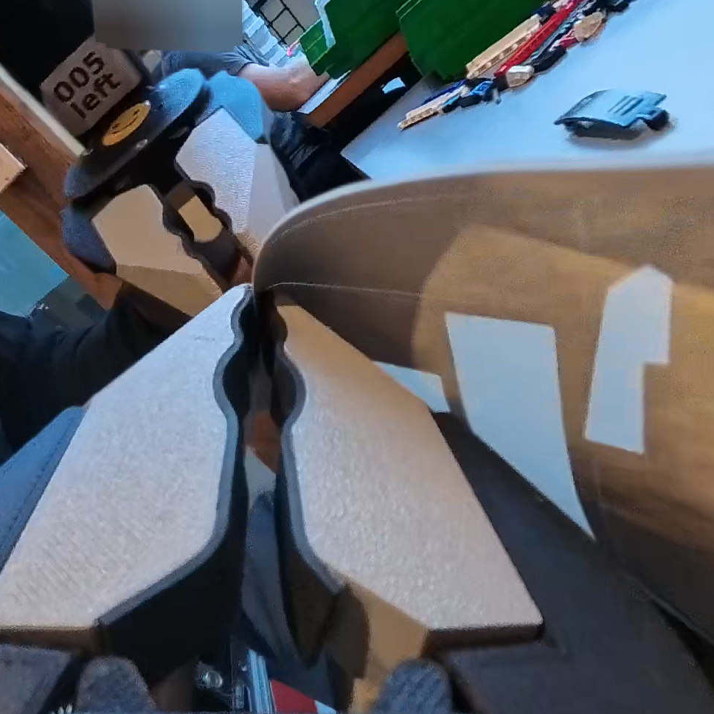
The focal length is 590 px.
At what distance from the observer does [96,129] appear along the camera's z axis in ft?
0.809

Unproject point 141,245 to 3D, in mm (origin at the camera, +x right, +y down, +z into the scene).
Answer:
(-72, -36, 183)

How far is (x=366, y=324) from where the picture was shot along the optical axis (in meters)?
0.123

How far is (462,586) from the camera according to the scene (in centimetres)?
7.2

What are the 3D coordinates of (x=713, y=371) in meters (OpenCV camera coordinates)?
(0.042, 0.002, 0.082)

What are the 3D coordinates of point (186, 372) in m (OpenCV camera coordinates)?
(-0.031, 0.003, 0.101)

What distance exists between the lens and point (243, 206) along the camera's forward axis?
6.58 inches

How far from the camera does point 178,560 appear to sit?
0.068 m

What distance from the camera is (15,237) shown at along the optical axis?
383.6cm

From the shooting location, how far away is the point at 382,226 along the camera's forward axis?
4.14 inches

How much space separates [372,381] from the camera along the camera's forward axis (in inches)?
4.10

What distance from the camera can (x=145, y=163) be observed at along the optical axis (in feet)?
0.719
